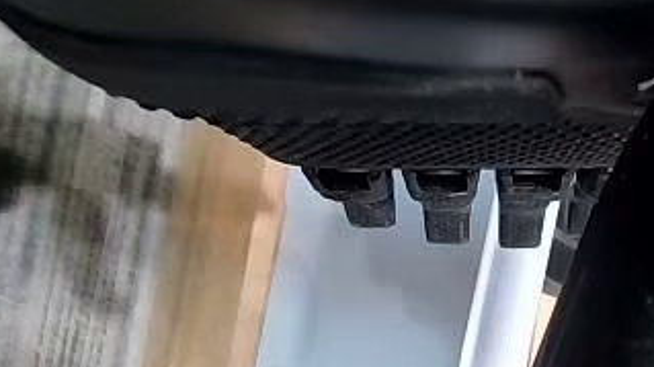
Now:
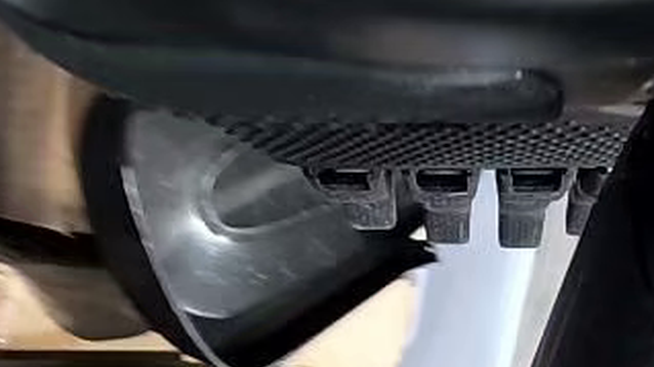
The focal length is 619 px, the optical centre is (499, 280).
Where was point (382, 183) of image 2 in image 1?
on the gripper
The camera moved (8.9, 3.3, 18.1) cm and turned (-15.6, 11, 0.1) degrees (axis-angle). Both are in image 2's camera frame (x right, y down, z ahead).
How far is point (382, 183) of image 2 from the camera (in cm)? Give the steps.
In image 1: it moves with the camera, so can't triangulate
Depth by eye: about 14.3 cm
